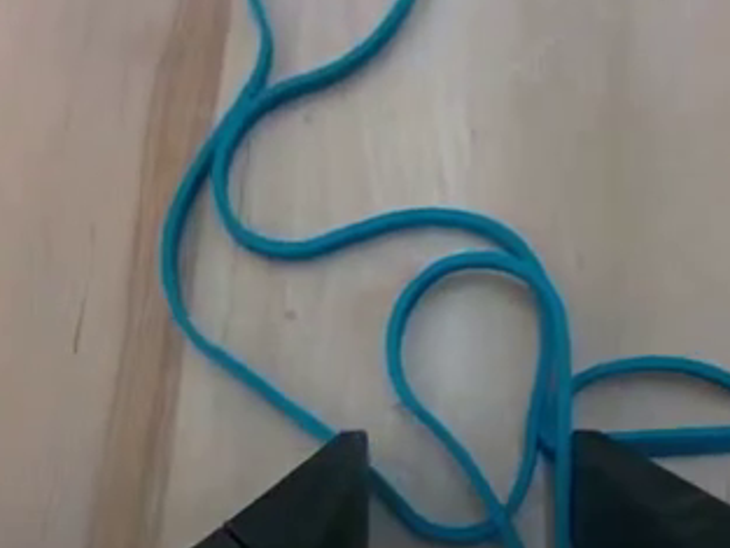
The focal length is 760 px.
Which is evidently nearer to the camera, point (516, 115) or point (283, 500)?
point (283, 500)

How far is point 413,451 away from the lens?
113mm

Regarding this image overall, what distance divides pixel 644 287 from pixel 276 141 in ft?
0.22

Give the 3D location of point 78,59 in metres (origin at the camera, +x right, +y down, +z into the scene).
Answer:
(-0.054, -0.040, 0.147)

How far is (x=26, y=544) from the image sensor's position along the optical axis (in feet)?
0.38

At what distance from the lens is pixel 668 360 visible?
0.11 metres

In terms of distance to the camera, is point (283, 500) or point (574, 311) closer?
point (283, 500)

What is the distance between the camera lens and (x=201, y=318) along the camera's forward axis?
0.13 metres

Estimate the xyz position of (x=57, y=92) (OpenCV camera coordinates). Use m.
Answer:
(-0.057, -0.033, 0.146)

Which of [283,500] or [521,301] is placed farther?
[521,301]

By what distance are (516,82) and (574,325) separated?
0.147 feet

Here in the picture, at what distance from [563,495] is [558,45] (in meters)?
0.08

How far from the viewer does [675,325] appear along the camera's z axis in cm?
11.4

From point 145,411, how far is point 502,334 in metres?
0.06

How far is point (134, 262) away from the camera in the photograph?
0.432 ft

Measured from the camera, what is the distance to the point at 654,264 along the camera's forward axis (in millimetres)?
118

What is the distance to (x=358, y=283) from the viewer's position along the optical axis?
12.4cm

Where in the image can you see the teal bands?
(502,500)
